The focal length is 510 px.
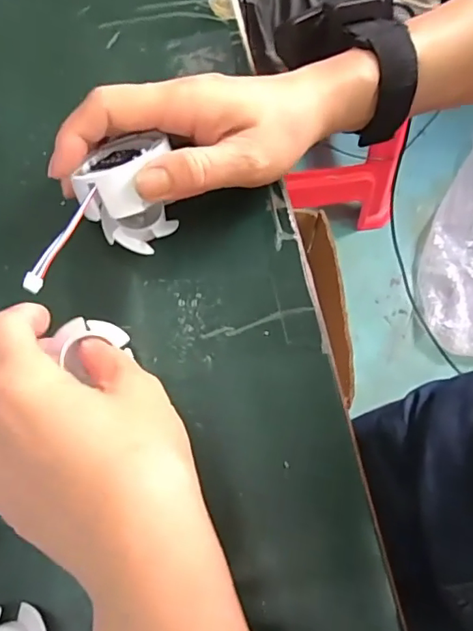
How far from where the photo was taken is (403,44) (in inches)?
10.98

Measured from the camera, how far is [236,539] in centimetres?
22.9

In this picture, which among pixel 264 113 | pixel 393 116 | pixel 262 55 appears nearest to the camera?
pixel 264 113

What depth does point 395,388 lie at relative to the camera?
100.5cm

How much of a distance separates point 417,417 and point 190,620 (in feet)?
1.139

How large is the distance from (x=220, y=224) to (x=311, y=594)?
0.190m

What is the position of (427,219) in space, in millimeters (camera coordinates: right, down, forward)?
(399, -205, 1129)

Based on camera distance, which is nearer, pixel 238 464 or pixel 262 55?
pixel 238 464

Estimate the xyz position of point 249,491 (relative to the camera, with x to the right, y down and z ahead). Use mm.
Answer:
(4, 82, 238)

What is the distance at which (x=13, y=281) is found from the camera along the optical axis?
0.893 ft

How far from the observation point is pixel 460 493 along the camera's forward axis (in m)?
0.398

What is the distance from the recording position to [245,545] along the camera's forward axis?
0.753 ft

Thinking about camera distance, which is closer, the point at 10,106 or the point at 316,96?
the point at 316,96

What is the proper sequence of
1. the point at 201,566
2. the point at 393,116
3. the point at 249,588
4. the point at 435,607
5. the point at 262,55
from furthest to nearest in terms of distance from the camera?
the point at 262,55 → the point at 435,607 → the point at 393,116 → the point at 249,588 → the point at 201,566

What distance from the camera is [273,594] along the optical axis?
22.5 centimetres

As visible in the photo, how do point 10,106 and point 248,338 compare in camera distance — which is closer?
point 248,338

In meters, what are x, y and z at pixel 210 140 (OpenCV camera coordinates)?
(-0.015, -0.085, 0.247)

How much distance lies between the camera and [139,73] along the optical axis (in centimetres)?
33.2

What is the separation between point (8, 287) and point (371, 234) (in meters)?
0.970

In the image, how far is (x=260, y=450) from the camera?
242mm

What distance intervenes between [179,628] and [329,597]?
109 mm

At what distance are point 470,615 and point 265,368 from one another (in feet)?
0.844

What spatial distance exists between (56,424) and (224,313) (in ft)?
0.404
